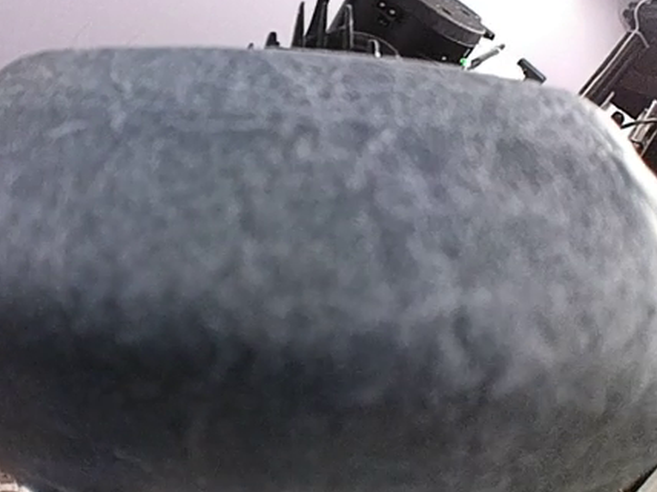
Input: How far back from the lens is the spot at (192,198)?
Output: Close to 41 millimetres.
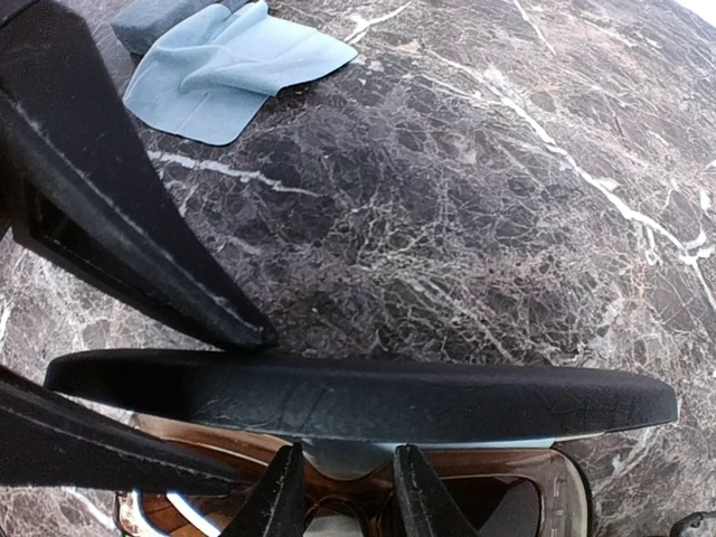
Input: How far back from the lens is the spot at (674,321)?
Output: Close to 130 millimetres.
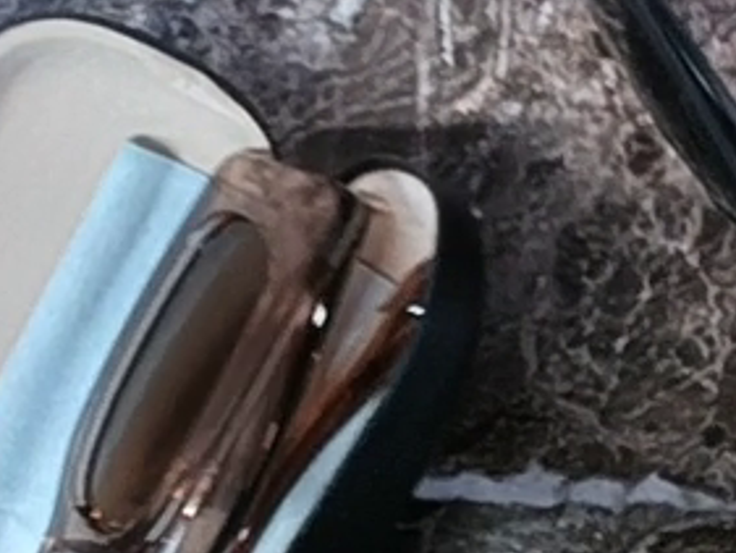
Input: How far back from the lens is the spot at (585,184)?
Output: Close to 136 millimetres.
